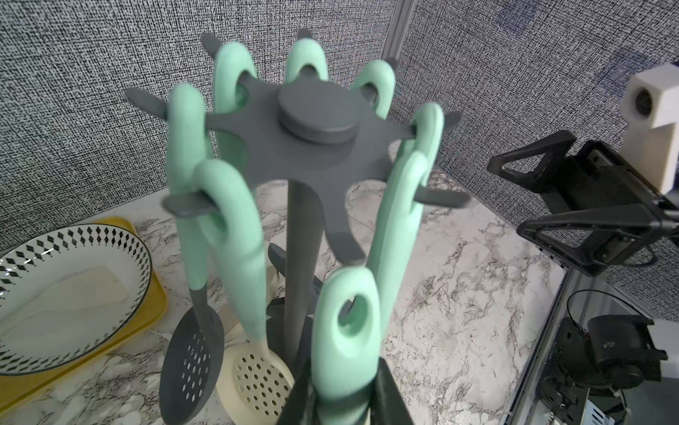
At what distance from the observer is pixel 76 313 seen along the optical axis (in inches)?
13.92

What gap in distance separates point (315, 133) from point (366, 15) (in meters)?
0.74

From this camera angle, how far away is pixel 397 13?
728 mm

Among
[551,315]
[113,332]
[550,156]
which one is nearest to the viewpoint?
[550,156]

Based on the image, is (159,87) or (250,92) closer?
(250,92)

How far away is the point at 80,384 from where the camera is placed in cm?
32.5

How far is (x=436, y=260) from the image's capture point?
567mm

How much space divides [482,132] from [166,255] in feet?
2.59

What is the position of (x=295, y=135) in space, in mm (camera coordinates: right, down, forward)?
(-13, -22, 79)

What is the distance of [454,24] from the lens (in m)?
0.66

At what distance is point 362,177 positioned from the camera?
0.08m

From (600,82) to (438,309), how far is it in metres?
0.53

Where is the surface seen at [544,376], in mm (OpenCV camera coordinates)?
(365, 273, 452)

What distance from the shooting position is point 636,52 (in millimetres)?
476

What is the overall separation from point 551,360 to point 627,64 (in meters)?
0.53

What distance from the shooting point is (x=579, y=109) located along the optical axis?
561mm

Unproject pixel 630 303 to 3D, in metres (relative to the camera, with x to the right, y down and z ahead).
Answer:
(0.699, 0.205, 0.615)

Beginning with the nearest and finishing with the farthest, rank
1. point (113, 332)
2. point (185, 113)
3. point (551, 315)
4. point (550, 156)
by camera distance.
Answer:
point (185, 113) → point (550, 156) → point (113, 332) → point (551, 315)

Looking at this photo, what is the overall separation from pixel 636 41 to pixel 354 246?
2.373ft

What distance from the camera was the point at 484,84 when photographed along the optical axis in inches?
26.29

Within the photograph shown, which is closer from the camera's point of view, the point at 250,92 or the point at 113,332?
the point at 250,92

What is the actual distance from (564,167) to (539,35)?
461 mm

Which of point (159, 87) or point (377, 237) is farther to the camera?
point (159, 87)
